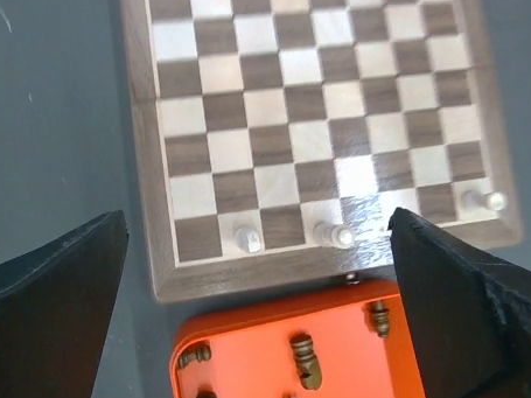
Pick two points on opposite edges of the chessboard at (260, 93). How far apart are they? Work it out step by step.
Physical size ~ 28.9 cm
Edge pixels: (133, 112), (491, 61)
Apparent size = sqrt((491 - 133)**2 + (112 - 61)**2) = 362 px
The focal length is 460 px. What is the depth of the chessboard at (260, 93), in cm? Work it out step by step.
Distance = focal length * physical size / apparent size = 460 * 28.9 / 362 = 36.7 cm
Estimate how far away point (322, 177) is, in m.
0.341
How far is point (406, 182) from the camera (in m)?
0.349
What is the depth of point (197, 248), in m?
0.323
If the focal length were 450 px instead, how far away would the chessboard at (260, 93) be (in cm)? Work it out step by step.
Distance = focal length * physical size / apparent size = 450 * 28.9 / 362 = 35.9 cm
